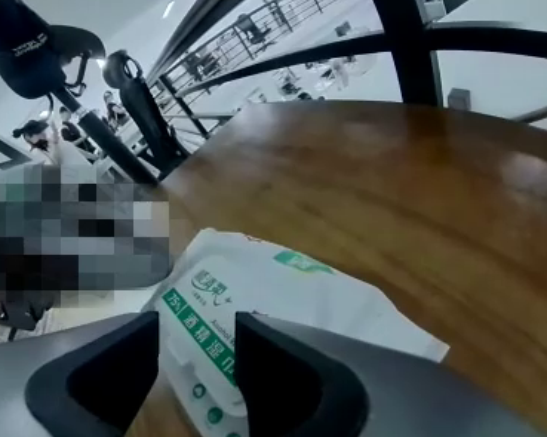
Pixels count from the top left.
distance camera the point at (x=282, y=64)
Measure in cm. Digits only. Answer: 47.1
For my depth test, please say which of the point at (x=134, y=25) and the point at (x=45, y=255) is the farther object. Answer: point at (x=134, y=25)
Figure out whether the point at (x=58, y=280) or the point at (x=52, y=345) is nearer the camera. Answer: point at (x=52, y=345)
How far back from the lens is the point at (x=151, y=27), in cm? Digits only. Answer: 270.2
